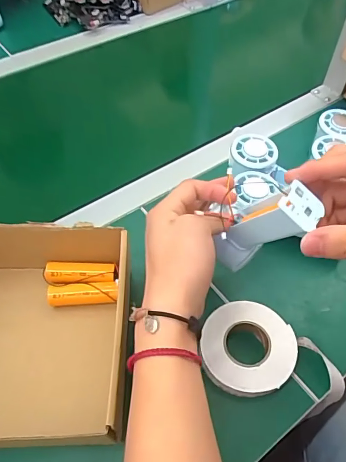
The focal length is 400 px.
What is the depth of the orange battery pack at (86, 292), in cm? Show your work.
Opposite edges: (46, 296), (117, 292)
True size ~ 7.4 cm
Size in pixels = sqrt((117 - 46)**2 + (296 - 292)**2) = 71 px
Distance = focal length * true size / size in pixels = 400 * 7.4 / 71 = 41.7 cm
